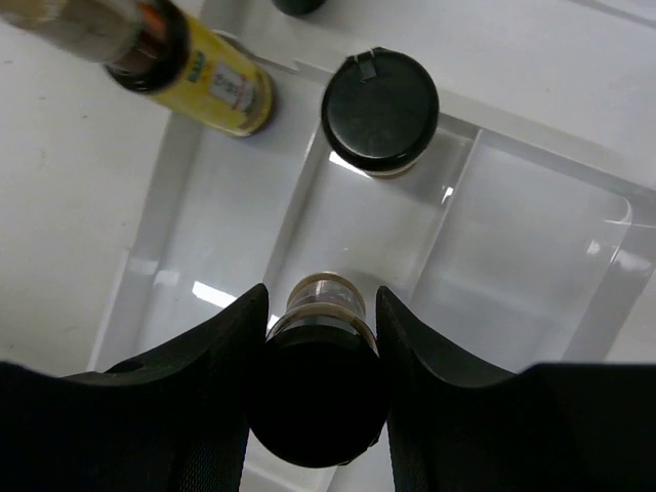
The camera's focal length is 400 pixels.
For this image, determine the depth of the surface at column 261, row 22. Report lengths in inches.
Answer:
The depth is 9.7 inches.
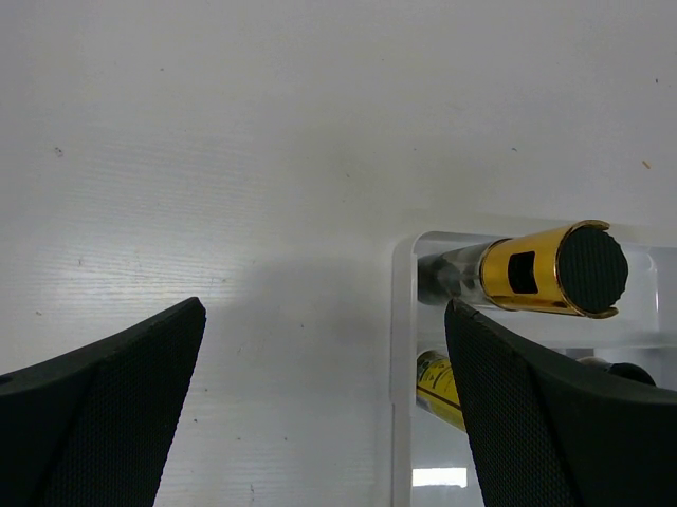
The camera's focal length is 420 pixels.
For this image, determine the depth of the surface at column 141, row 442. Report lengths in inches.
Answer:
The depth is 4.0 inches.
